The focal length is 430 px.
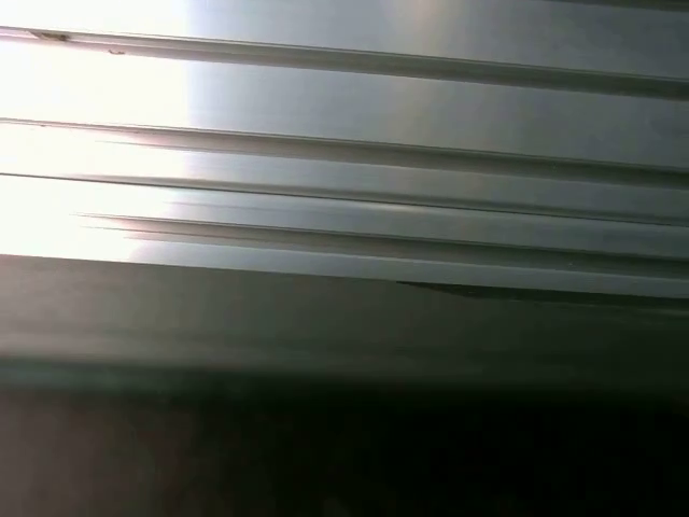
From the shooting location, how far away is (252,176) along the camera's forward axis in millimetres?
200

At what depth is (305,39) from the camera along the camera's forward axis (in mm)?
185

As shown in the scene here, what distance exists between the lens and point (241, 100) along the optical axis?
0.609 feet

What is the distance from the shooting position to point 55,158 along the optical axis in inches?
7.80

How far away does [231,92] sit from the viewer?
185mm

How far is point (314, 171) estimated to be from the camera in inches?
7.85

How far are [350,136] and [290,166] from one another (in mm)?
32

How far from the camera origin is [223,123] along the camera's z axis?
0.186 metres

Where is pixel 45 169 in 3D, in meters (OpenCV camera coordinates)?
(-0.142, -0.045, 0.200)

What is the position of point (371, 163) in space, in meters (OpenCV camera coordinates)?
(0.013, -0.048, 0.201)

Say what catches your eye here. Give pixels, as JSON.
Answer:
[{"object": "ribbed metal table", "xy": [431, 108]}]

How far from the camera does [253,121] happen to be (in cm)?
18.6
